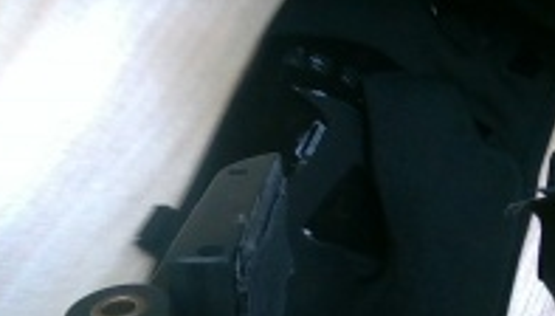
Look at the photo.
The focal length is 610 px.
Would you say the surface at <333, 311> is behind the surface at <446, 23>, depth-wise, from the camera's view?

No

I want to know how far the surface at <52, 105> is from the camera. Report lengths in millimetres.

Estimated at 186 mm.

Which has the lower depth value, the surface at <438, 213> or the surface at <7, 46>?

The surface at <438, 213> is the nearer one.

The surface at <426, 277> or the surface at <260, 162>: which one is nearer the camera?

The surface at <260, 162> is in front.

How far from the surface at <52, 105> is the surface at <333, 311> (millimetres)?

About 100 mm apart.

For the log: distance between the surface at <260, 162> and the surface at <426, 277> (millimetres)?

The distance is about 64 mm.

